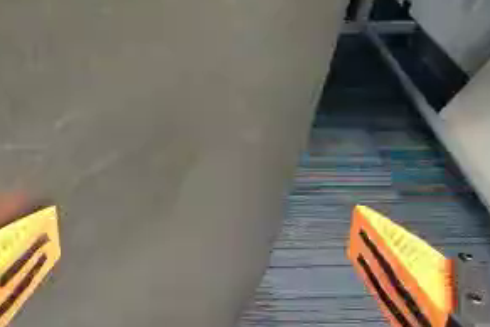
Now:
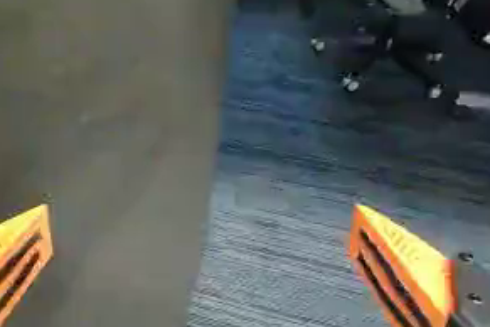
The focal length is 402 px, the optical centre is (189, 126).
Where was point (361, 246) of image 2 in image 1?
on the gripper
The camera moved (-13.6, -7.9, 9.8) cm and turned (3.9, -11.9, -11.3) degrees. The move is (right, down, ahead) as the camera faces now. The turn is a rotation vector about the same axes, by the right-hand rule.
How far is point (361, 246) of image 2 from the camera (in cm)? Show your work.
Same point in image 1: it moves with the camera, so can't triangulate
Depth by eye ≈ 17.2 cm
